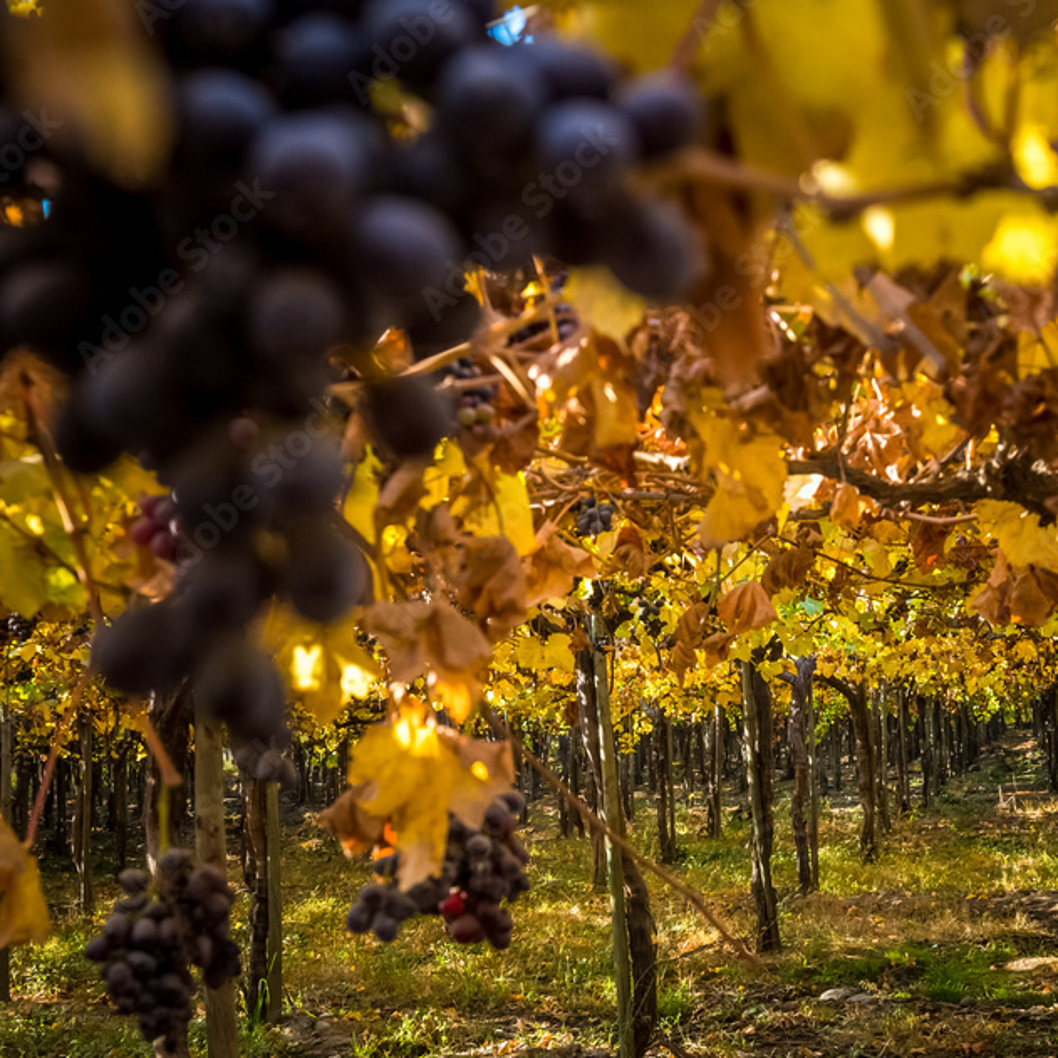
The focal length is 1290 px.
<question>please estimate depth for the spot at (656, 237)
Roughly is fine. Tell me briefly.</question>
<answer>Looks like 49 cm.</answer>
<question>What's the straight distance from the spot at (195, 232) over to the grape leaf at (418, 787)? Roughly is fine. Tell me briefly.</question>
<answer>Estimated: 48 cm.</answer>
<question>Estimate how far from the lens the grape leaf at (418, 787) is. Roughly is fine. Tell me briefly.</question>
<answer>Depth: 88 cm.</answer>
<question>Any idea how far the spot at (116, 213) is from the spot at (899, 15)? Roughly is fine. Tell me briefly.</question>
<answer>Around 32 cm, point to point.</answer>
